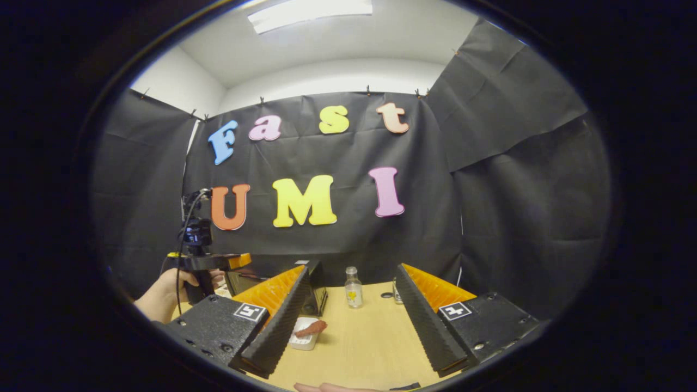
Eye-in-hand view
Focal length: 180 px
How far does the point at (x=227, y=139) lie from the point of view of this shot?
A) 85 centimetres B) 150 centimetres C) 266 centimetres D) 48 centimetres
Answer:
A
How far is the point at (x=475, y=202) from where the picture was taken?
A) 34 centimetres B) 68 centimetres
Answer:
B
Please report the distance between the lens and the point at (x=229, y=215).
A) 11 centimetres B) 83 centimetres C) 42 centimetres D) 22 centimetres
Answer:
B
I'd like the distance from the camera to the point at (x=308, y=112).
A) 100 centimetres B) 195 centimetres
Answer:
A
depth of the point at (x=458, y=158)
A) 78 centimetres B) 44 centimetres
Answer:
A
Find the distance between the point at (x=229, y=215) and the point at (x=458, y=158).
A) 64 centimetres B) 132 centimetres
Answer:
B
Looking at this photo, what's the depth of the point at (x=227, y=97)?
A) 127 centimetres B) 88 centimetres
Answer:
A
